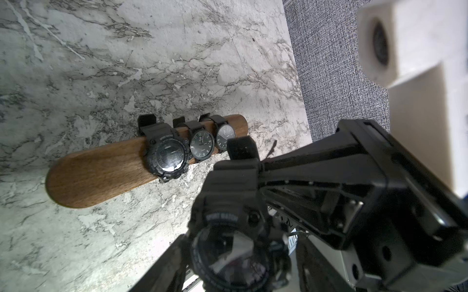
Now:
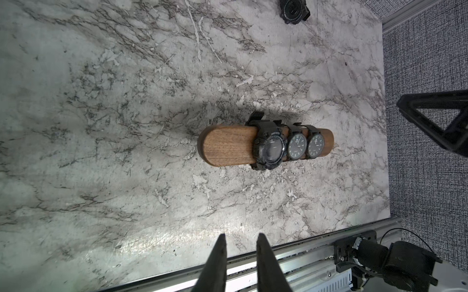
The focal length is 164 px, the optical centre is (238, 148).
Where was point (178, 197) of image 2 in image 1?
[61, 254]
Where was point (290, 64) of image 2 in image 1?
[189, 48]
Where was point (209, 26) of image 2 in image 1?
[44, 8]
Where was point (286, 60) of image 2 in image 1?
[182, 44]
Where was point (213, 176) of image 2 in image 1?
[114, 206]
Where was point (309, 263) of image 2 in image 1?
hidden
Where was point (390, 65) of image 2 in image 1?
[295, 36]
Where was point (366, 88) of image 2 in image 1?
[278, 61]
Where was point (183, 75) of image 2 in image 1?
[15, 86]
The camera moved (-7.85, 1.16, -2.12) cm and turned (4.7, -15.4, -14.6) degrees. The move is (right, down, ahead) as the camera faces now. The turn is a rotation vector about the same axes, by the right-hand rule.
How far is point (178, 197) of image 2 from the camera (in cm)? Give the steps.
In image 1: (61, 254)
Lens distortion: small, but non-square pixels can throw off triangulation
Estimated depth ~ 24.9 cm
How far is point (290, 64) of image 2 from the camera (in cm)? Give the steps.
In image 1: (189, 48)
Lens distortion: small, but non-square pixels can throw off triangulation
Estimated depth ~ 37.7 cm
